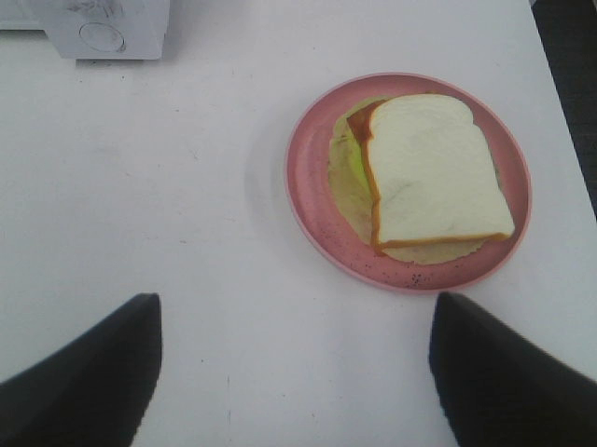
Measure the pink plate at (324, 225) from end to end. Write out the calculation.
Physical size ≈ 20.8 cm
Edge pixels: (286, 182), (529, 182)
Apparent size = 529 − 286 = 243 px
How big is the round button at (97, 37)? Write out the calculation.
Physical size ≈ 3.6 cm
Edge pixels: (81, 37), (123, 37)
Apparent size = 123 − 81 = 42 px
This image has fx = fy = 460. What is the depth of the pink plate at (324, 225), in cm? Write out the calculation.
Distance from the camera = focal length × physical size ÷ apparent size = 460 × 20.8 ÷ 243 = 39.4 cm
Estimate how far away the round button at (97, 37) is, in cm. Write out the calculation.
Distance from the camera = focal length × physical size ÷ apparent size = 460 × 3.6 ÷ 42 = 39.4 cm
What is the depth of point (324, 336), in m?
0.372
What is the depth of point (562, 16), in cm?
147.6
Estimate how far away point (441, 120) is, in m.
0.396
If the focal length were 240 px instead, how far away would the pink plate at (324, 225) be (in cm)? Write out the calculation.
Distance from the camera = focal length × physical size ÷ apparent size = 240 × 20.8 ÷ 243 = 20.5 cm
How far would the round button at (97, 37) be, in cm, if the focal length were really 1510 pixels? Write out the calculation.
Distance from the camera = focal length × physical size ÷ apparent size = 1510 × 3.6 ÷ 42 = 129.4 cm
